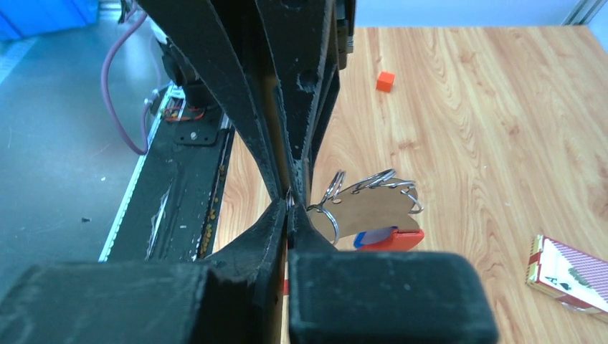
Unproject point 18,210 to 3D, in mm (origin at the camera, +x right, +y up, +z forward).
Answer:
(-413, -58, 445)

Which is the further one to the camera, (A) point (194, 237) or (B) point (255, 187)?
(B) point (255, 187)

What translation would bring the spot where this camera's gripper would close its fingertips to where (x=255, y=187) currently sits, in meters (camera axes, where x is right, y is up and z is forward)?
(-0.062, -0.007, 0.310)

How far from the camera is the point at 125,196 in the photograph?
1.490 ft

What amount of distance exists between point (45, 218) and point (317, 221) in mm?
471

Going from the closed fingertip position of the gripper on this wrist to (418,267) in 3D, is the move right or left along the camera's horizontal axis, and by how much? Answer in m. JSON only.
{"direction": "right", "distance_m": 0.019}

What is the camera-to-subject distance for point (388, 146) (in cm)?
49.3

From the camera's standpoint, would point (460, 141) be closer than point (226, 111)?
No

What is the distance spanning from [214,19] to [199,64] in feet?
0.067

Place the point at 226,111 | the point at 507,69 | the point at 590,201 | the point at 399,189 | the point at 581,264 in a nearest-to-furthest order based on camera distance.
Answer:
1. the point at 226,111
2. the point at 399,189
3. the point at 581,264
4. the point at 590,201
5. the point at 507,69

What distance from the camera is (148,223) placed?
0.429m

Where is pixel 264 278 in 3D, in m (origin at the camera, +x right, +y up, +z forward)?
(-0.008, -0.023, 0.064)

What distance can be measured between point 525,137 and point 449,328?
0.587 m

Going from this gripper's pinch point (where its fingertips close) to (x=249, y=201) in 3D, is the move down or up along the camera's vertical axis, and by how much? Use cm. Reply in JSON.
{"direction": "down", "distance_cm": 2.7}

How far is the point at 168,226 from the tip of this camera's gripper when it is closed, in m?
0.337

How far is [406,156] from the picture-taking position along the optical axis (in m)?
0.482

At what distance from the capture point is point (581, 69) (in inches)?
22.69

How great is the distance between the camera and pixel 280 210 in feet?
0.417

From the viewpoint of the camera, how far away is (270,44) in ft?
0.315

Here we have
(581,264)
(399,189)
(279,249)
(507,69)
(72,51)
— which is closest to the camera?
(279,249)

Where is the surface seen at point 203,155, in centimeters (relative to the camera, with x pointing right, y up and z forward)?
(-15.5, 2.3, 49.1)

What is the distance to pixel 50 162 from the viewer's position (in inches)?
19.28

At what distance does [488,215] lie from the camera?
42.5 centimetres

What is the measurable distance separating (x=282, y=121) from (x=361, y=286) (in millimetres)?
100

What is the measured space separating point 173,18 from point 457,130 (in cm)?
51.3

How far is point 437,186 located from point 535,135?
20.3cm
